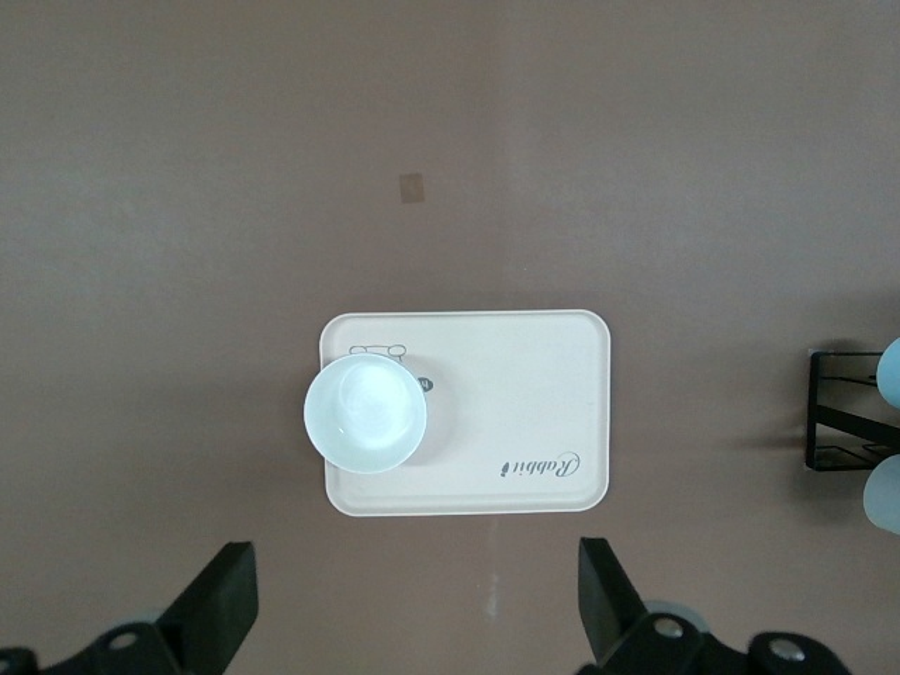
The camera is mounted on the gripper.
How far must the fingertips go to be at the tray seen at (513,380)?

42.6 cm

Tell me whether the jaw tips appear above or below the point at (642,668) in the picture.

above

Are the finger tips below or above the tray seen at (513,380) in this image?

below

